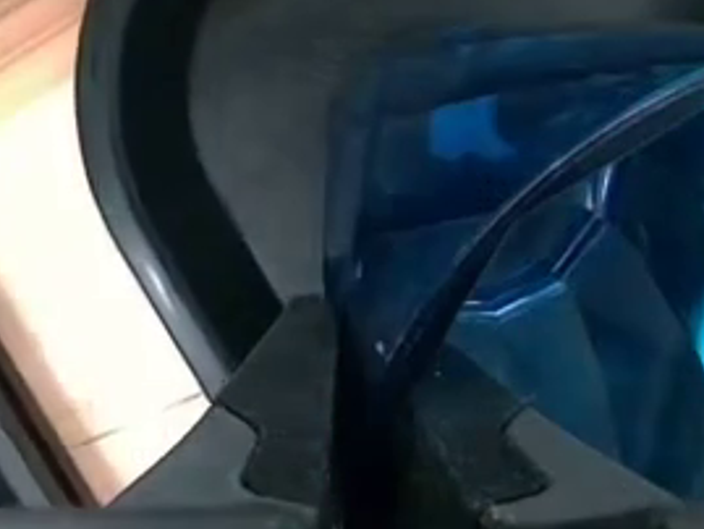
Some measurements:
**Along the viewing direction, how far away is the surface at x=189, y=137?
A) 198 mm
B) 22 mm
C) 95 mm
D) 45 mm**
A)

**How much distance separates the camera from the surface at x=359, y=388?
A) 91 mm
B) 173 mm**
A)

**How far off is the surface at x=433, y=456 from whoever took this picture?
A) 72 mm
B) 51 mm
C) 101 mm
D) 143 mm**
A)

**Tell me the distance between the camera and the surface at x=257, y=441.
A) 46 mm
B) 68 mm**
B)

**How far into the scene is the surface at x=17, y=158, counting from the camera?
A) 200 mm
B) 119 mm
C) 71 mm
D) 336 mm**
A)

